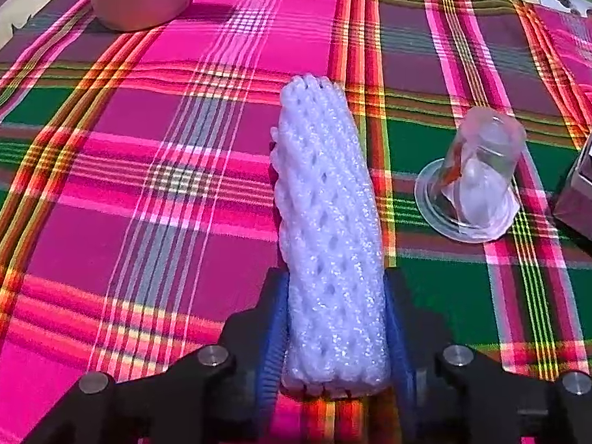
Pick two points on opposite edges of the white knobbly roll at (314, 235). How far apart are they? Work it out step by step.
Real size ≈ 2.9 cm
Opposite edges: (279, 237), (380, 232)
Apparent size = √((380 − 279)² + (237 − 232)²) = 101 px
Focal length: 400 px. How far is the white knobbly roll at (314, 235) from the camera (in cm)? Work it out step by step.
Distance = focal length × real size ÷ apparent size = 400 × 2.9 ÷ 101 = 11.5 cm
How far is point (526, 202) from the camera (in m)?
0.165
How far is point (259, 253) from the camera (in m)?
0.136
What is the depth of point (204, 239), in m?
0.137
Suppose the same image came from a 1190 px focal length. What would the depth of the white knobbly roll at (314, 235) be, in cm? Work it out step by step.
Distance = focal length × real size ÷ apparent size = 1190 × 2.9 ÷ 101 = 34.2 cm
